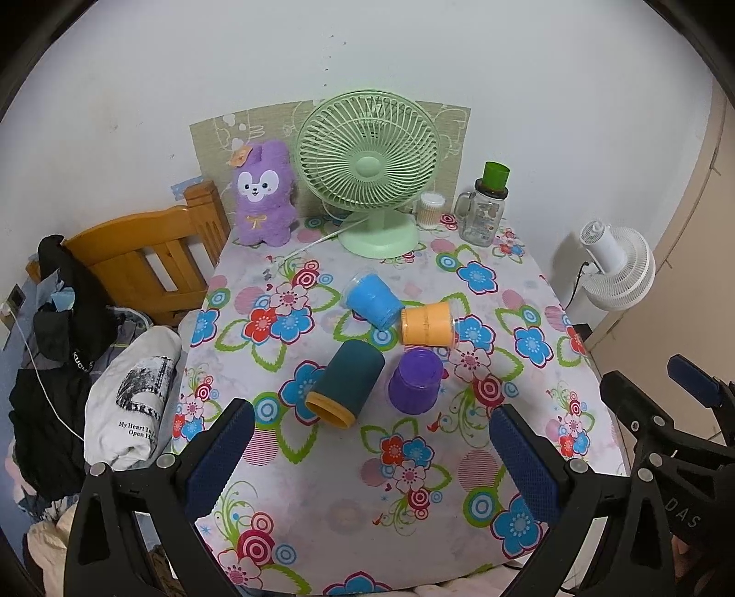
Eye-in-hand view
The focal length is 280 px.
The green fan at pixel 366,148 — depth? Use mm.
Approximately 341 millimetres.
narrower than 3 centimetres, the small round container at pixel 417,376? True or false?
False.
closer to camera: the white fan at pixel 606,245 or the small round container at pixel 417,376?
The small round container.
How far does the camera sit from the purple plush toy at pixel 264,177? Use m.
Approximately 0.487 metres.
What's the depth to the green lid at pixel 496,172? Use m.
Approximately 0.465 metres.
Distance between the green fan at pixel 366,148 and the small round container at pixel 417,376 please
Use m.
Approximately 0.312 metres.
